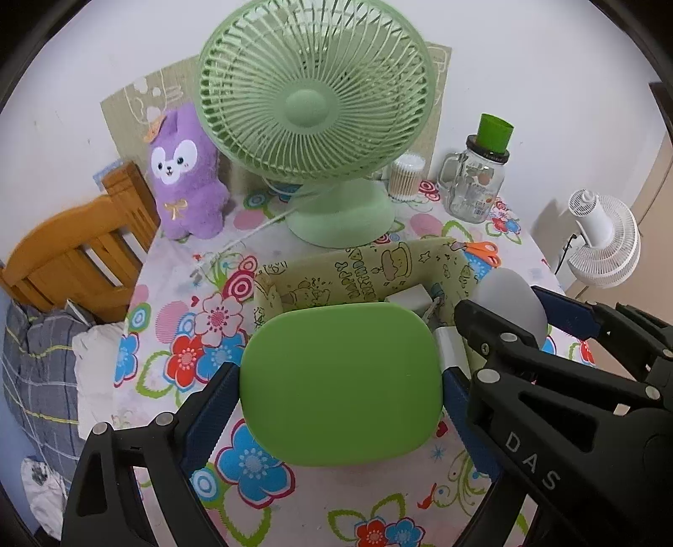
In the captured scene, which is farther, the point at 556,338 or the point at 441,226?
the point at 441,226

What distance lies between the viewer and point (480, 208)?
36.4cm

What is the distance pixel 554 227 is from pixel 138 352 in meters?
1.143

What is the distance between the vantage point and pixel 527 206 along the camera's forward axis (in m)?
0.568

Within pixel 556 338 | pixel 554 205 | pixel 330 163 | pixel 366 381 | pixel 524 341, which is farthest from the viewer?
pixel 554 205

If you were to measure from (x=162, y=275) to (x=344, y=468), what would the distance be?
37.1 centimetres

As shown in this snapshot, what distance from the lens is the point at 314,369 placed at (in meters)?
0.105

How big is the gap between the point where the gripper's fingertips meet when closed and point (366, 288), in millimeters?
145

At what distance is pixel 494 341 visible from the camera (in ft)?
0.290

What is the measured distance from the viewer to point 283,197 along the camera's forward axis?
1.419ft

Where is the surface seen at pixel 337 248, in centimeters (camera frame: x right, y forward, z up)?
(-0.4, 36.3, 6.6)

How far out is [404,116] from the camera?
17.9 cm

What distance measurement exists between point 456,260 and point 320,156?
0.162 meters

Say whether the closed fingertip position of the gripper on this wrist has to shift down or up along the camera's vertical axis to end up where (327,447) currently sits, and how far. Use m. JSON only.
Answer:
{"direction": "down", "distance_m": 0.030}

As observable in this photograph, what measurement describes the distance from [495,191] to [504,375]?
1.269 feet

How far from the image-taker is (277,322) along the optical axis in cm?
11.3

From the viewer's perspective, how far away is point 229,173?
0.406 m

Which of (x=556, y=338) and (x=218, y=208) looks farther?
(x=218, y=208)

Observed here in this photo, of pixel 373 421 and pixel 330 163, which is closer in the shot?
pixel 373 421

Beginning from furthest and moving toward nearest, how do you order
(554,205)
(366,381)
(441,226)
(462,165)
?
1. (554,205)
2. (441,226)
3. (462,165)
4. (366,381)

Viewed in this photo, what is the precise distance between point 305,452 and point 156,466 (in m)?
0.063

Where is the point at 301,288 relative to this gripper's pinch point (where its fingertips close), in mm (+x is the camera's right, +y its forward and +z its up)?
(-36, 113, 41)

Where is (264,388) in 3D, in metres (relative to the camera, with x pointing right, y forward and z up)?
(-0.032, 0.103, -0.040)

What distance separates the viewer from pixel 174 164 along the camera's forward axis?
0.286 meters

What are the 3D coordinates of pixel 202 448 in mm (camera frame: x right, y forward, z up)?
(-47, 68, -53)

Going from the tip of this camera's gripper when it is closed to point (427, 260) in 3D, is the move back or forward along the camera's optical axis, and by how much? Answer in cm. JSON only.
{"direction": "forward", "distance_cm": 12.2}

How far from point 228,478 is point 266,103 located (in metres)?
0.346
